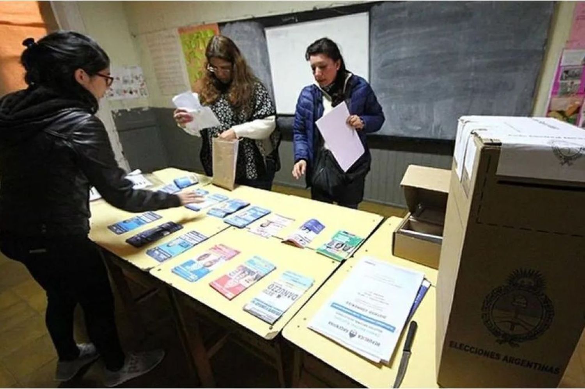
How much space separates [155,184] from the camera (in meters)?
1.70

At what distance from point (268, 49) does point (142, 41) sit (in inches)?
76.7

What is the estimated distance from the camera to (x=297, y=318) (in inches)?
28.8

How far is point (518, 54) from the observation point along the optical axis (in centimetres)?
184

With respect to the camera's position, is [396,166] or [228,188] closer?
[228,188]

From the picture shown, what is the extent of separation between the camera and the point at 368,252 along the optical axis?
96 centimetres

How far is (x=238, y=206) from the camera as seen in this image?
1345mm

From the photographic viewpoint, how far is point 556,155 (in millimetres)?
371

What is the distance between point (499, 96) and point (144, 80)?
157 inches

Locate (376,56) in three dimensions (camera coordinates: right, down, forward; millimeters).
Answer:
(664, -1089, 2316)

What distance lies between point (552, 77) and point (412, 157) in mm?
979

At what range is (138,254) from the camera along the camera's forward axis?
1036mm

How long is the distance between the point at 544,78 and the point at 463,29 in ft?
1.90

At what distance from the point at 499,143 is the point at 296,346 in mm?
566

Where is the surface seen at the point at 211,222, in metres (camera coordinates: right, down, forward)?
(-0.34, 0.12, 1.22)

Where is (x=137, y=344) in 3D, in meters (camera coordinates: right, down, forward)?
(-0.80, 0.78, 1.52)

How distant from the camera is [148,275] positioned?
1.01 m

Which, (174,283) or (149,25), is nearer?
(174,283)

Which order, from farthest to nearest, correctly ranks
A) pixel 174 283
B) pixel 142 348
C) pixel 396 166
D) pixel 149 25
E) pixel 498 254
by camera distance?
1. pixel 149 25
2. pixel 396 166
3. pixel 142 348
4. pixel 174 283
5. pixel 498 254

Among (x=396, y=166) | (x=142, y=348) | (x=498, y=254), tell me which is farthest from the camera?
(x=396, y=166)

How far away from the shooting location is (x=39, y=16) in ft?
8.43

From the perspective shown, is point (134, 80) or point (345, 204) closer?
point (345, 204)

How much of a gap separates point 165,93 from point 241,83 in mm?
2774
